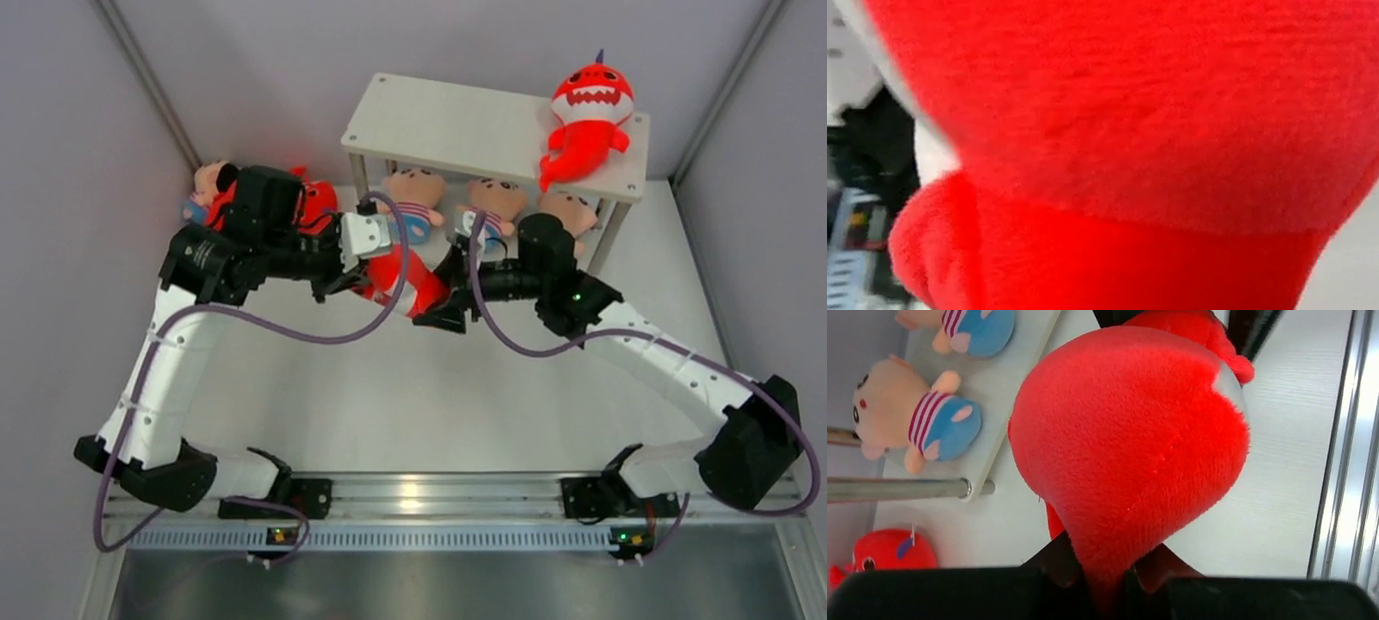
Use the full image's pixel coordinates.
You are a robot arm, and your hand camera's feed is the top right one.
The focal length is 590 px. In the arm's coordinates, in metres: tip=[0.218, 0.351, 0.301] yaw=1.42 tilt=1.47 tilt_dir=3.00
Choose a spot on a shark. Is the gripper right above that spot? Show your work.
Shark: pixel (1136, 77)
Spot straight below the gripper: (1120, 297)
Gap right in the image ~ 0.013 m
Gap up in the image ~ -0.011 m (as if seen from straight overhead; perspective puts the point's pixel above the landing spot)
Image right, in the arm's axes = (cos(yaw), sin(yaw)) = (cos(1.42), sin(1.42)) = (0.150, 0.989)
Image up, in the arm's axes = (-sin(yaw), cos(yaw)) = (-0.989, 0.150)
Move = gap right * image right + gap up * image up = 0.013 * (0.150, 0.989) + (-0.011) * (-0.989, 0.150) = (0.013, 0.011) m
New position = tip + move = (0.218, 0.351) + (0.013, 0.011) = (0.231, 0.362) m
Distance to move = sqrt(0.013**2 + 0.011**2) = 0.017 m
Lined up (within 0.02 m)? 0.017 < 0.02, so yes
